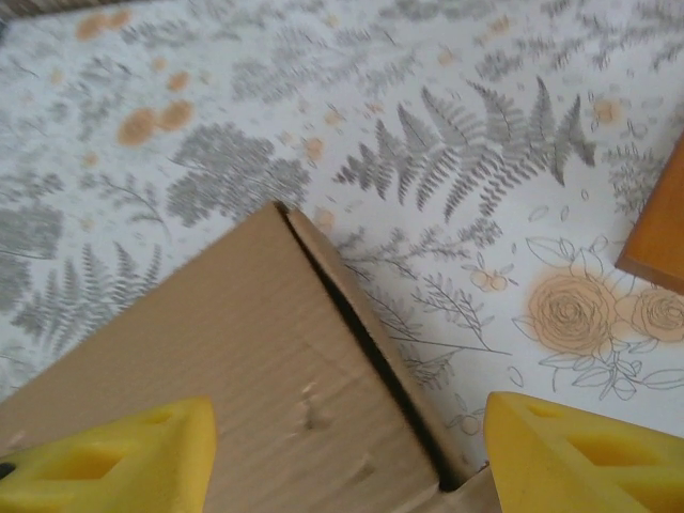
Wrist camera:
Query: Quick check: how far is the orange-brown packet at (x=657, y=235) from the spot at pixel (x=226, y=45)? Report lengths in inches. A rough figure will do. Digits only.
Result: 14
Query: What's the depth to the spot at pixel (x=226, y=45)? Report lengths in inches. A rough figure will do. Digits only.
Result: 14
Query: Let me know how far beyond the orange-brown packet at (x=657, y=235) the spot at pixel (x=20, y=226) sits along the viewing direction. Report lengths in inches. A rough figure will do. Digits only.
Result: 7
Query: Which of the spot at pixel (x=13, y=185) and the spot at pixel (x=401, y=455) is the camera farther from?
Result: spot at pixel (x=13, y=185)
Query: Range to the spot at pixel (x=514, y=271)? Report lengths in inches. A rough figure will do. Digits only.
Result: 9
